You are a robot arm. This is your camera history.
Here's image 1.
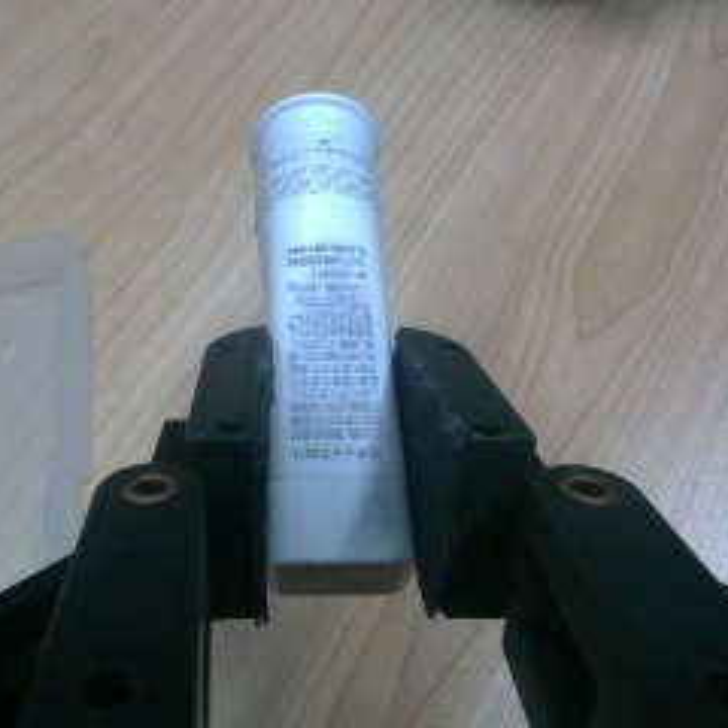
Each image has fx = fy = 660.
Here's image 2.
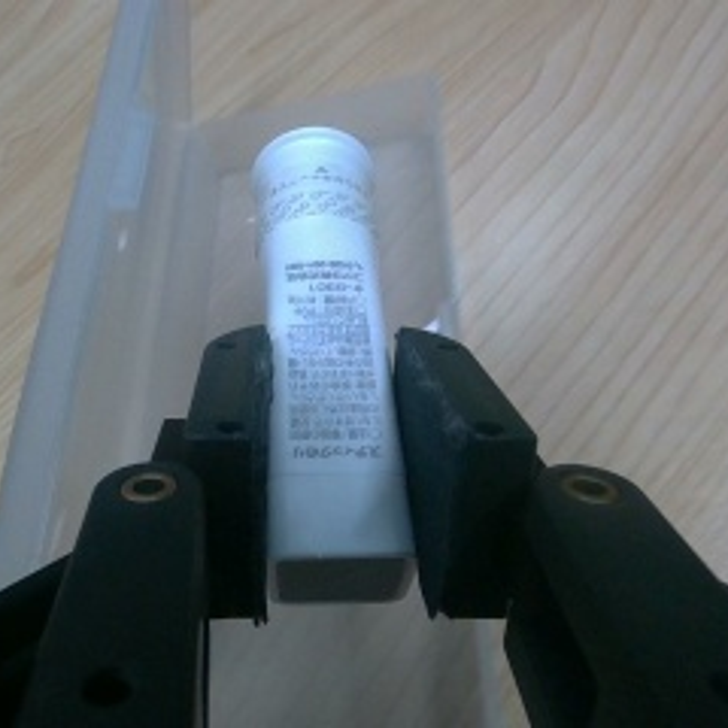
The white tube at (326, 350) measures 1.7 cm across.
